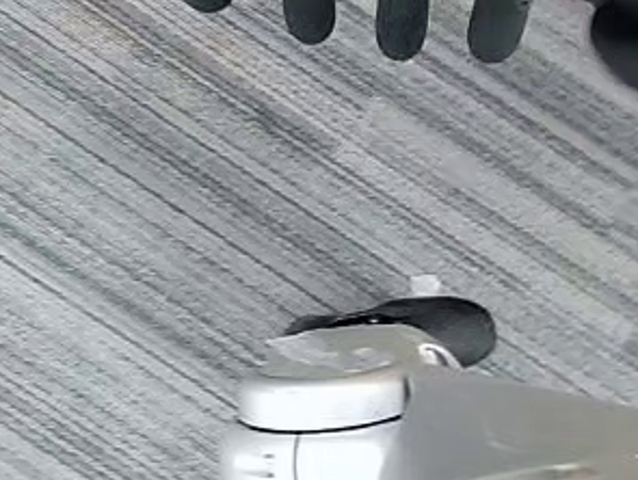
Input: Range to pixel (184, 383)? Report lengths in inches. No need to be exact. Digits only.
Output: 23
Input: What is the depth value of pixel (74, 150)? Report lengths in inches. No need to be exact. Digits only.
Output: 24
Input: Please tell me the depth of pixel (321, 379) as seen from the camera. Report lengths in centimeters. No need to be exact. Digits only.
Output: 26
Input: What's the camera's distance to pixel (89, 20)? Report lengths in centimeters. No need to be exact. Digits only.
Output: 63
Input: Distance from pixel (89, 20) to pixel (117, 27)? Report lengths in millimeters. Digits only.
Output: 25
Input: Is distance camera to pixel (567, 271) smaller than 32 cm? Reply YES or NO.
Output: NO.
